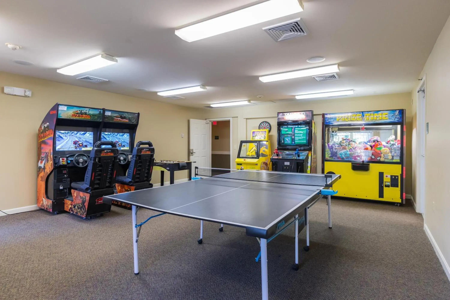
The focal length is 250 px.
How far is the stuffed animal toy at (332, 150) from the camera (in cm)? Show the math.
Endpoints: (332, 142), (332, 158)
Actual size ≈ 36.9 cm
Size in the image = 158 - 142 = 16 px
Depth = focal length · actual size / size in the image = 250 · 36.9 / 16 = 576.6 cm
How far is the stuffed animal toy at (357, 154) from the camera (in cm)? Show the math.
Endpoints: (359, 144), (359, 161)
Actual size ≈ 36.6 cm
Size in the image = 161 - 144 = 17 px
Depth = focal length · actual size / size in the image = 250 · 36.6 / 17 = 538.2 cm
